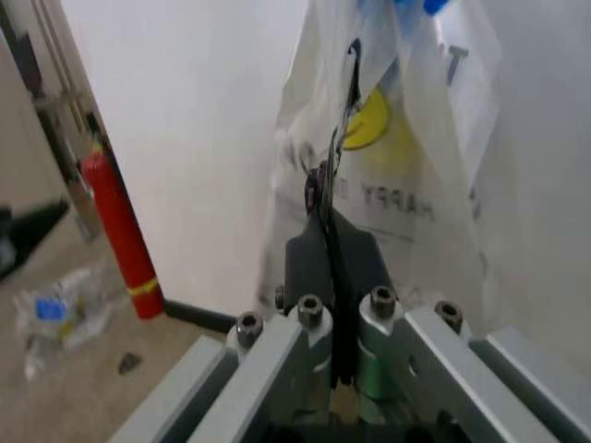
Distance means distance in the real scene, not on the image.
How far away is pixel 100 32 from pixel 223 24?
0.378m

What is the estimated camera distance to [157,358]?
0.838 m

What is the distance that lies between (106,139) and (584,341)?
42.97 inches

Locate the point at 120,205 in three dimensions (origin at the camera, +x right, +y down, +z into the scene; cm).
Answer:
(-50.9, -4.4, 89.4)

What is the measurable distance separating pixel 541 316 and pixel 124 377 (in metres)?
0.925

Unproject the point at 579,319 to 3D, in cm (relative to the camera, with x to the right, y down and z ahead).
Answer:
(39.9, 9.8, 40.8)

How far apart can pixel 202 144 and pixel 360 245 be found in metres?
0.597

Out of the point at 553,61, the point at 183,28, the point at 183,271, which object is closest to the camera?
the point at 553,61

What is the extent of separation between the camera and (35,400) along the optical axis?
32.65 inches

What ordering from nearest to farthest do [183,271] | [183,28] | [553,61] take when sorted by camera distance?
[553,61]
[183,28]
[183,271]

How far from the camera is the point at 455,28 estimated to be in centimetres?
31.3

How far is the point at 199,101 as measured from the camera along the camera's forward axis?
62.0cm

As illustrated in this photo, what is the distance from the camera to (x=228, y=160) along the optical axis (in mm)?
629

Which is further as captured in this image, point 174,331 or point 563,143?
point 174,331

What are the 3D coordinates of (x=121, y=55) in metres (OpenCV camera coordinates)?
(-0.394, -0.296, 0.694)

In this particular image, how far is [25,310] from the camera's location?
1.068m

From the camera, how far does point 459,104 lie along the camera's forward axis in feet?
1.013

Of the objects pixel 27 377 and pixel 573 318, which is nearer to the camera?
pixel 573 318

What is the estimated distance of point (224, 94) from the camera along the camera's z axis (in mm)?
581

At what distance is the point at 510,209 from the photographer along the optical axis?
0.406 metres

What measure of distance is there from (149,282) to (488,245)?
36.64 inches

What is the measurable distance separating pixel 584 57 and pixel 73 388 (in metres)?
1.158

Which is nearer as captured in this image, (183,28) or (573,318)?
(573,318)
